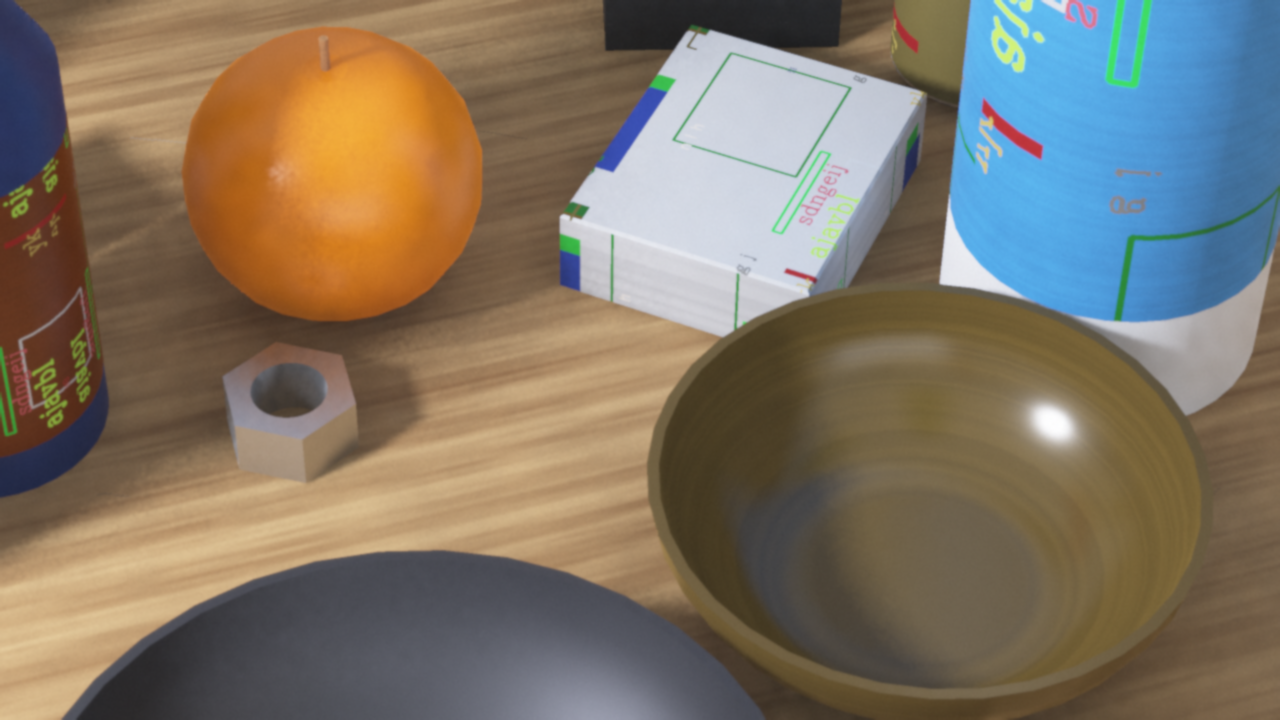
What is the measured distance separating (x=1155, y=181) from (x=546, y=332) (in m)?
0.180

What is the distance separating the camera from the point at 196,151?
33.24 inches

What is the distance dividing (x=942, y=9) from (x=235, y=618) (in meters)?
0.295

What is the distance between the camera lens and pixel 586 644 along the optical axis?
759 millimetres

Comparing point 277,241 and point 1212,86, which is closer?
point 1212,86

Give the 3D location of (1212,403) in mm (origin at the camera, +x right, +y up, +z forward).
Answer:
(155, -12, 860)

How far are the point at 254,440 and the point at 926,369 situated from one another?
0.177 meters

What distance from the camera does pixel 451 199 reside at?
2.768 feet

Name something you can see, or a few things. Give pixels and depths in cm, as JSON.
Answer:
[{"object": "bowl", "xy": [928, 501], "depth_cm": 82.8}]

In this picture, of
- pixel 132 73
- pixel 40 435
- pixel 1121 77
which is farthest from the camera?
pixel 132 73

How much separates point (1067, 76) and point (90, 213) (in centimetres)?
29.4

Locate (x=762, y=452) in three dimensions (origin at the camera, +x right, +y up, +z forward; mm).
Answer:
(32, -24, 826)

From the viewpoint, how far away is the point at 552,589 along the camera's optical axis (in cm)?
75.8

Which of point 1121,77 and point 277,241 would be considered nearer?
point 1121,77

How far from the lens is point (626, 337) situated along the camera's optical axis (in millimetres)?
875

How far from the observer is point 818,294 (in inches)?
32.62

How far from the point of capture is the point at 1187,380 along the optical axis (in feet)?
2.777

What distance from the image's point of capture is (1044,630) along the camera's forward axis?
797mm
